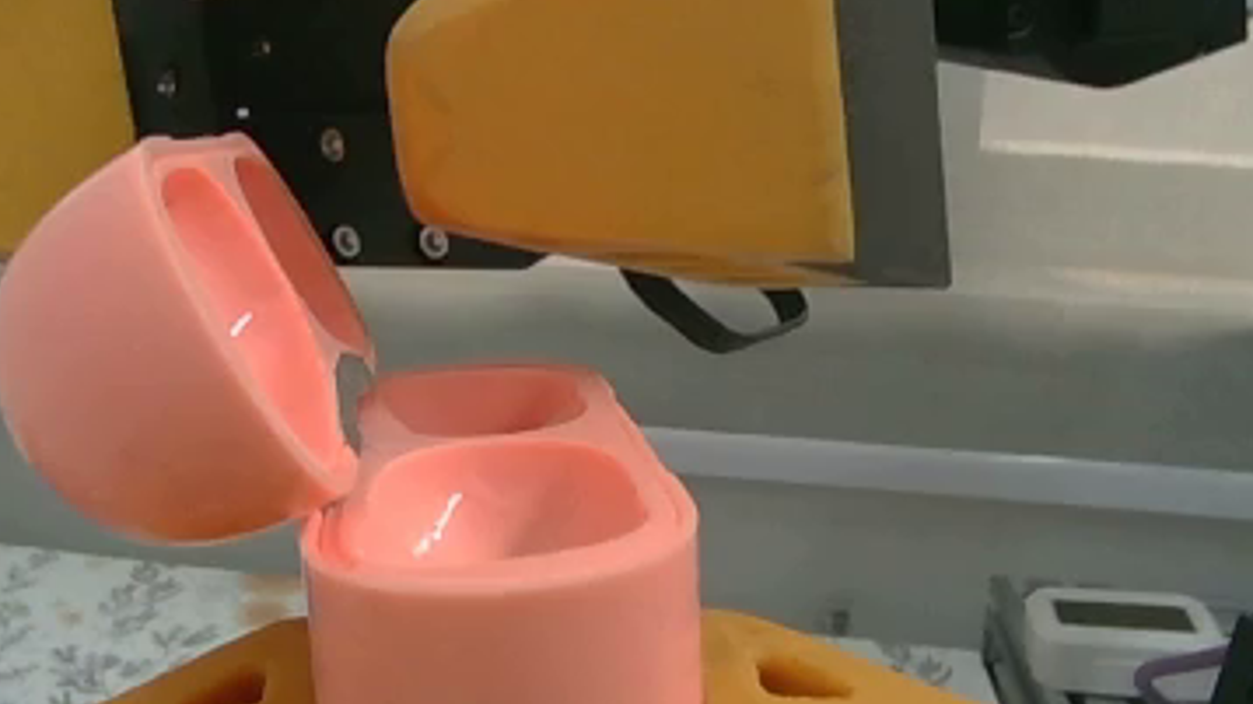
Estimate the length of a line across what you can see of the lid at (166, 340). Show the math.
Actual span ≈ 2.1 cm
Edges: (78, 192), (276, 522)
Span in pixels = √((276 - 78)² + (522 - 192)²) = 385 px
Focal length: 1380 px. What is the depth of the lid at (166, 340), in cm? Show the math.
Depth = focal length × actual span / span in pixels = 1380 × 2.1 / 385 = 7.5 cm
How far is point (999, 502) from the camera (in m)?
0.815
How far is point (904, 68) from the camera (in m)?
0.124
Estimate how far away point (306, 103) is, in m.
0.209
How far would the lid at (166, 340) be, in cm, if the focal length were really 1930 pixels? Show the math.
Depth = focal length × actual span / span in pixels = 1930 × 2.1 / 385 = 10.5 cm
